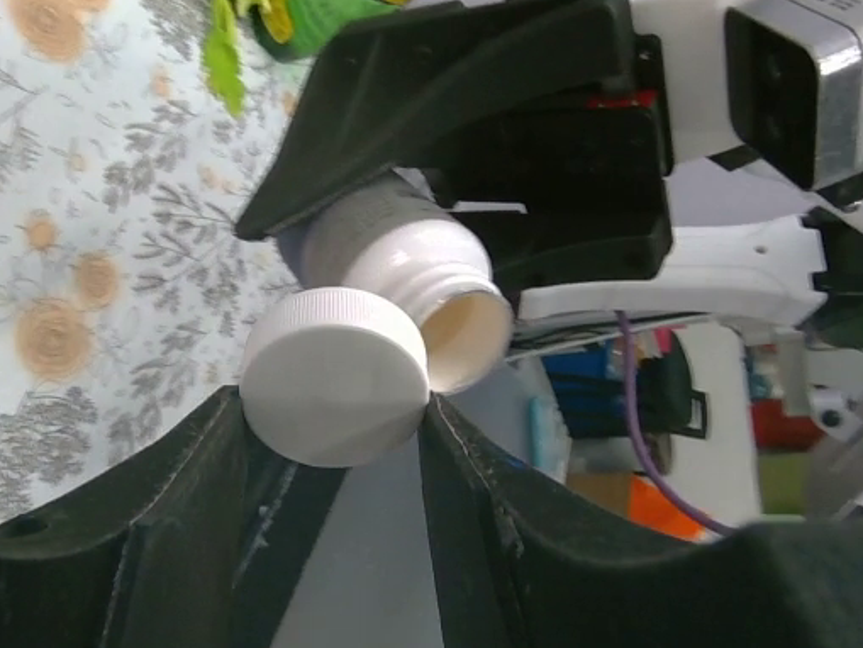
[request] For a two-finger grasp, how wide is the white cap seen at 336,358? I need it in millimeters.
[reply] 36 mm
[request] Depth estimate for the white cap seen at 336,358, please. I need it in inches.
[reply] 5.0 in
